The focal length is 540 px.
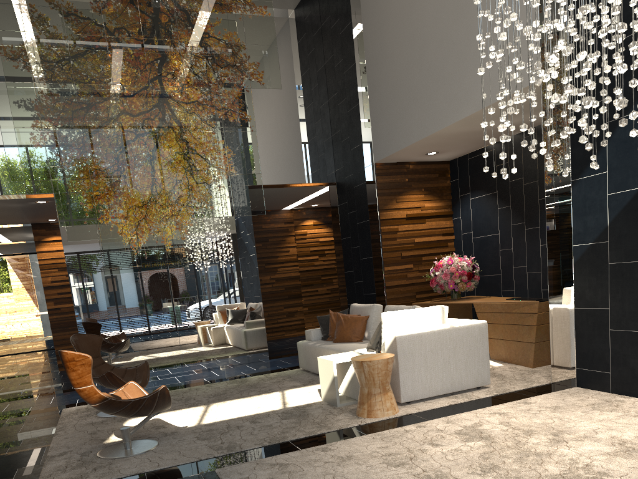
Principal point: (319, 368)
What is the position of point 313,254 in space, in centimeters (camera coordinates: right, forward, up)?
(-13, 1210, 258)

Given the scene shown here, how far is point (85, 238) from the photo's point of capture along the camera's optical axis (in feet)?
25.3

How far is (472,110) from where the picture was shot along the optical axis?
5.72 meters

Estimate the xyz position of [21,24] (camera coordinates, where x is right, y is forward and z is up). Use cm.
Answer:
(-352, 636, 408)

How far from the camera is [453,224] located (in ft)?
27.5

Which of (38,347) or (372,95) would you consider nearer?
(372,95)

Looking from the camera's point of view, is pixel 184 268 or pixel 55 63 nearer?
pixel 55 63

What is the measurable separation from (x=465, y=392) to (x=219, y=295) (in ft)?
15.3

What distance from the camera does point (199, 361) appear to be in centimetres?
853

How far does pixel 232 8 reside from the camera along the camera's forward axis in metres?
7.22

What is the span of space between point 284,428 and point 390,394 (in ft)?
3.24

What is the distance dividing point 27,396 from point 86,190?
125 inches

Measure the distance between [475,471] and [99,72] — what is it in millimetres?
6669

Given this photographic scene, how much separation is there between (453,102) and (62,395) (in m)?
6.34

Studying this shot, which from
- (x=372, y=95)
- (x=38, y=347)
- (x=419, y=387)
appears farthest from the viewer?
(x=38, y=347)

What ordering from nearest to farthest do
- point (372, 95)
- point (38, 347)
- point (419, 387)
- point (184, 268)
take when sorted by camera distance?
point (419, 387)
point (372, 95)
point (184, 268)
point (38, 347)

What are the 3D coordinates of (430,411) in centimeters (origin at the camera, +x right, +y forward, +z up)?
(98, 473, -38)

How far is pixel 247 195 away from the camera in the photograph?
759cm

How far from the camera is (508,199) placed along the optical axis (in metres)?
7.22

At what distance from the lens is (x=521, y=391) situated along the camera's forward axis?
509 cm

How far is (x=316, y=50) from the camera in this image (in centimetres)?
865

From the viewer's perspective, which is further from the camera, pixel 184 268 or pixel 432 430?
pixel 184 268

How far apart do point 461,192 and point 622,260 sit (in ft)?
13.5
